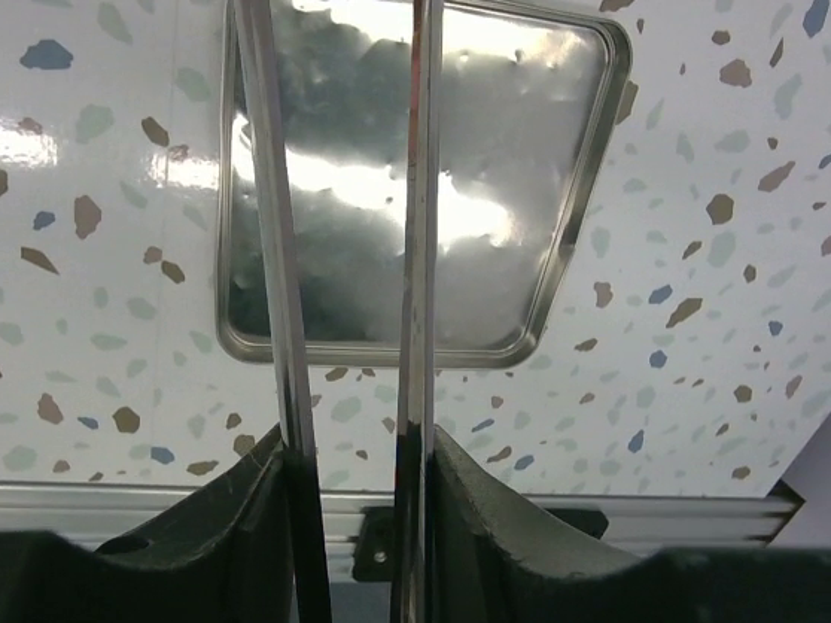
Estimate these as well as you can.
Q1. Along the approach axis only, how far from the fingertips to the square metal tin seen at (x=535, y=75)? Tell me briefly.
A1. 7.9 inches more.

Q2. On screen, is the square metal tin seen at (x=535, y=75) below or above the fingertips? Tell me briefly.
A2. The square metal tin seen at (x=535, y=75) appears above the fingertips in the picture.

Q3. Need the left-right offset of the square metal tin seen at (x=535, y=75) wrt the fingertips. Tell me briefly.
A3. Roughly 3.2 inches to the right for the square metal tin seen at (x=535, y=75).

